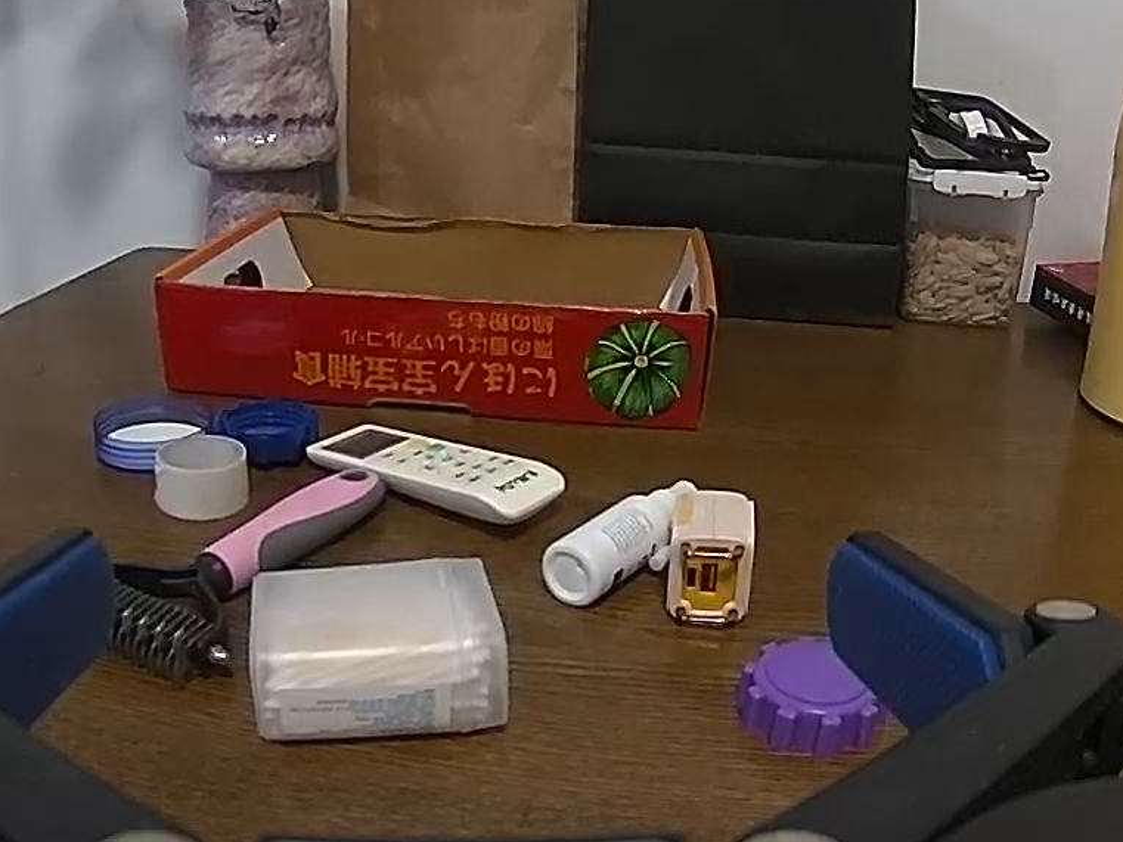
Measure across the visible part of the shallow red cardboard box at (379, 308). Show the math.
Actual span ≈ 31.9 cm
Opposite edges: (156, 294), (711, 330)
Span in pixels = sqrt((711 - 156)^2 + (330 - 294)^2) = 556 px
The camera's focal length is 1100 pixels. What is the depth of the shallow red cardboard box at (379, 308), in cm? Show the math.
Distance from the camera = focal length * actual span / span in pixels = 1100 * 31.9 / 556 = 63.1 cm
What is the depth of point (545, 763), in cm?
33.2
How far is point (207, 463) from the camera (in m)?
0.521
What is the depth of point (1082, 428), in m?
0.596
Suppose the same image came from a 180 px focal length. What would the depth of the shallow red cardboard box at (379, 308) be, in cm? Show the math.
Distance from the camera = focal length * actual span / span in pixels = 180 * 31.9 / 556 = 10.3 cm
